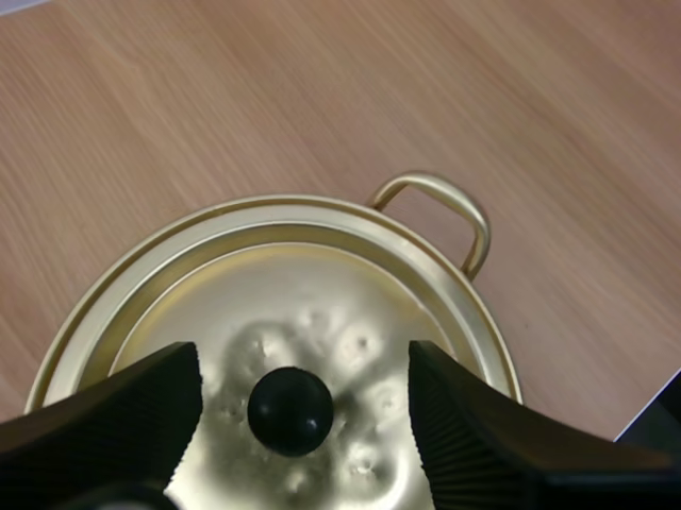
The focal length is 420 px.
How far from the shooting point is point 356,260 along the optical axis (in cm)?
17.5

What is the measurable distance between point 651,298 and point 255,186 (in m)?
0.259

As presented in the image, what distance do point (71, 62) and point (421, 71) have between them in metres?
0.244

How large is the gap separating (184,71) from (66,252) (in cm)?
14.4

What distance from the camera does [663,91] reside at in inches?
13.06

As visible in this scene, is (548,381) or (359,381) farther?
(548,381)

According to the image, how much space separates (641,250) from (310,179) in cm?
22.4

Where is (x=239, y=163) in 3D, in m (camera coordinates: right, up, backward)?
(-0.068, 0.058, -0.261)

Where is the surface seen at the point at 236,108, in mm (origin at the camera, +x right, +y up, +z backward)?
(-75, 98, -277)

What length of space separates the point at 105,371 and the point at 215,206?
0.240 ft

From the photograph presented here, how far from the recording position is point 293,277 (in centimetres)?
17.1

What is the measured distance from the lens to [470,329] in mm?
158

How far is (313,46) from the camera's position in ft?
1.005

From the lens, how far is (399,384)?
0.517ft

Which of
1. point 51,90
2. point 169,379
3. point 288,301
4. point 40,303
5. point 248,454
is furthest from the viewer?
point 51,90

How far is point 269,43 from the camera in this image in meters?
0.302

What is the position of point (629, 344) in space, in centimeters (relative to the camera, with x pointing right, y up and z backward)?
(16.9, -5.5, -24.6)

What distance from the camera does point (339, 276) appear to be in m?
0.173

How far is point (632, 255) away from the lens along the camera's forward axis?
0.270 m

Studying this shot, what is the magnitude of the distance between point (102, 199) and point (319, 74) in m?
0.166

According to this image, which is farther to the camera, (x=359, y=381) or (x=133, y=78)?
(x=133, y=78)

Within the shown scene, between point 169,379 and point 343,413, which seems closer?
point 169,379

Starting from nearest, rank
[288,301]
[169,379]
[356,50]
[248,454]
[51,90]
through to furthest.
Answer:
[169,379] → [248,454] → [288,301] → [51,90] → [356,50]
